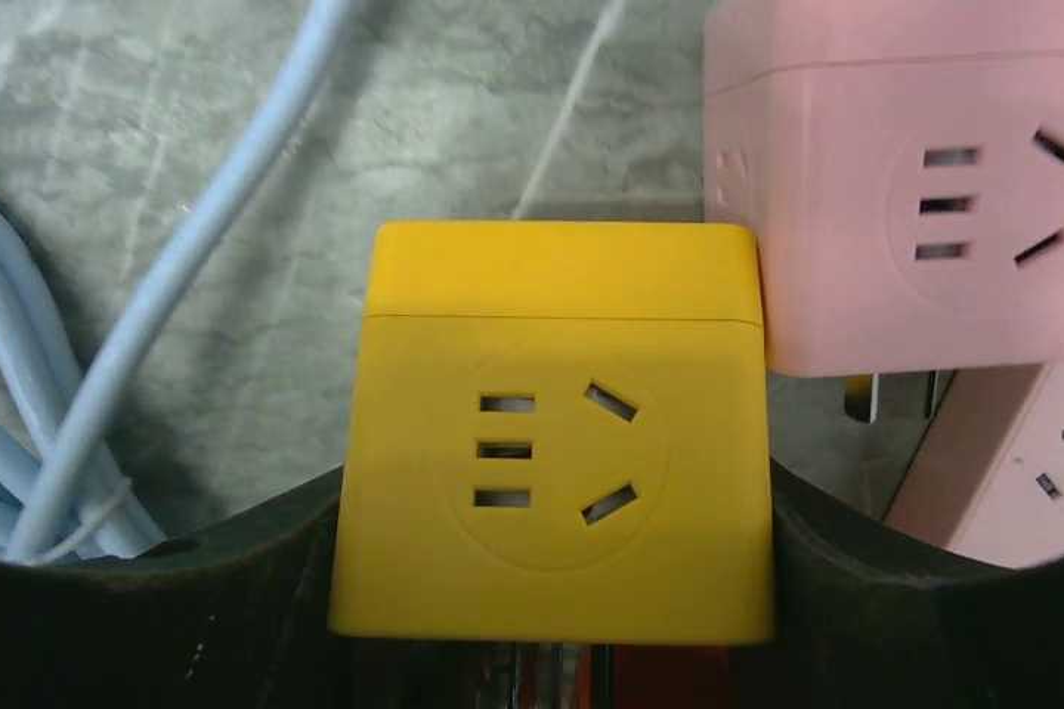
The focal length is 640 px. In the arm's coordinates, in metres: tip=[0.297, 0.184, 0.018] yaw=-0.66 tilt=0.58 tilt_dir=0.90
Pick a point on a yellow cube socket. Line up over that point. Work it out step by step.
Yellow cube socket: at (553, 513)
Going straight down, the gripper lands at: (573, 431)
Error right in the picture ~ 0.000 m
Error up in the picture ~ 0.014 m (as if seen from straight overhead; perspective puts the point's pixel below the landing spot)
Picture right, in the arm's axes = (cos(yaw), sin(yaw)) = (cos(-0.66), sin(-0.66)) = (0.790, -0.613)
Picture up, in the arm's axes = (-sin(yaw), cos(yaw)) = (0.613, 0.790)
Move = error right * picture right + error up * picture up = 0.000 * (0.790, -0.613) + 0.014 * (0.613, 0.790) = (0.009, 0.011) m
New position = tip + move = (0.297, 0.184) + (0.009, 0.011) = (0.306, 0.195) m
Length of the move = sqrt(0.009**2 + 0.011**2) = 0.014 m
Lined up already (within 0.02 m)? 0.014 < 0.02, so yes
